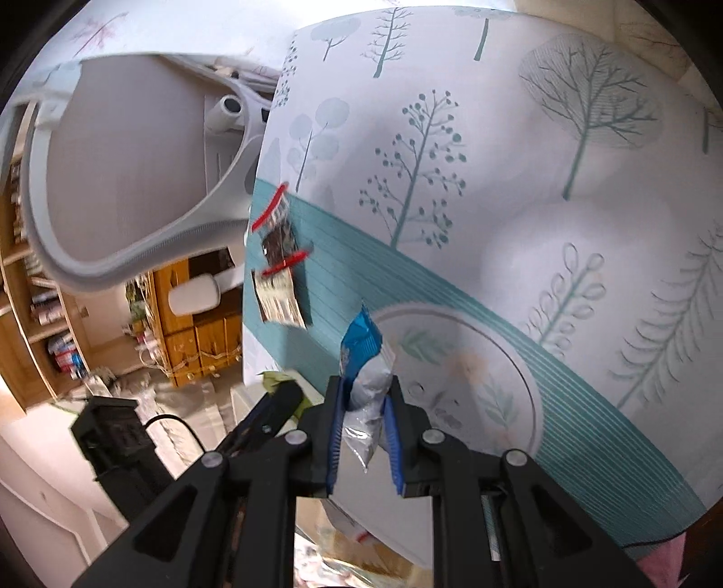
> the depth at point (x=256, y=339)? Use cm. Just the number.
39.8
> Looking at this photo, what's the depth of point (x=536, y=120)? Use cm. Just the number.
11.2
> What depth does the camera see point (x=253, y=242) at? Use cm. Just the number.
33.6
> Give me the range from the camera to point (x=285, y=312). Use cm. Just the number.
30.0
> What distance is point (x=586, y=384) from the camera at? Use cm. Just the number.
13.4
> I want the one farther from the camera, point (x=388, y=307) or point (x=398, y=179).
point (x=388, y=307)
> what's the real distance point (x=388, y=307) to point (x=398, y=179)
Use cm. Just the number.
10.2
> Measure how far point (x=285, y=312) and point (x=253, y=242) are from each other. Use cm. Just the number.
11.5
